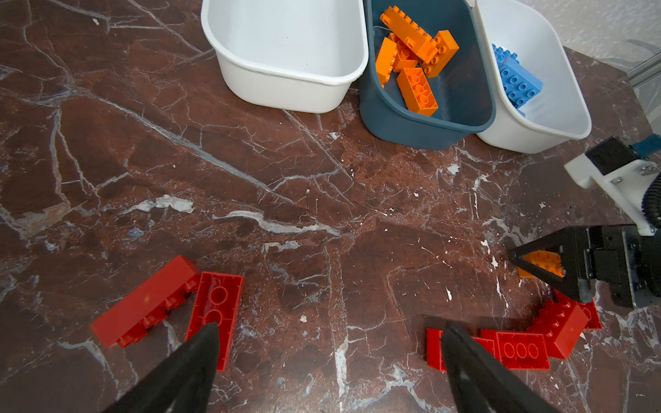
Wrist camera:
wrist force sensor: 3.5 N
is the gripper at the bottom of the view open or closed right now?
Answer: it's open
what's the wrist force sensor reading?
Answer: the wrist force sensor reads 3.5 N.
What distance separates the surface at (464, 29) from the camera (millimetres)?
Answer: Roughly 335 mm.
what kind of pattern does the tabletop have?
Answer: it has a marble look, dark reddish-brown with pale veins running through it.
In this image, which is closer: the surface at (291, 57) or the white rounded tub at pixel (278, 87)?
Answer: The white rounded tub at pixel (278, 87).
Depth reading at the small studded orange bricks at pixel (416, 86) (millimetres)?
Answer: Roughly 317 mm.
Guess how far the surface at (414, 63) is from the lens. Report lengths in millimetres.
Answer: Roughly 332 mm.
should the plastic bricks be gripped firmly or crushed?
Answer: firmly
